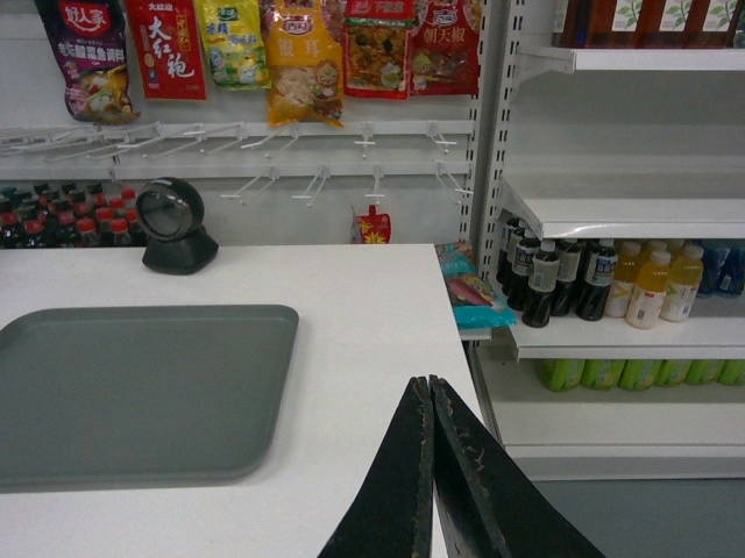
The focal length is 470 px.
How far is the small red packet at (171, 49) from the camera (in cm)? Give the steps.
Actual span ≈ 13.1 cm
Edge pixels: (138, 54), (198, 45)
Span in the image = sqrt((198 - 138)^2 + (54 - 45)^2) = 61 px
Depth = focal length * actual span / span in the image = 470 * 13.1 / 61 = 100.9 cm
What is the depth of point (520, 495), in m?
0.067
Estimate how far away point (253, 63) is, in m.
0.989
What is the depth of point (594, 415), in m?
1.178
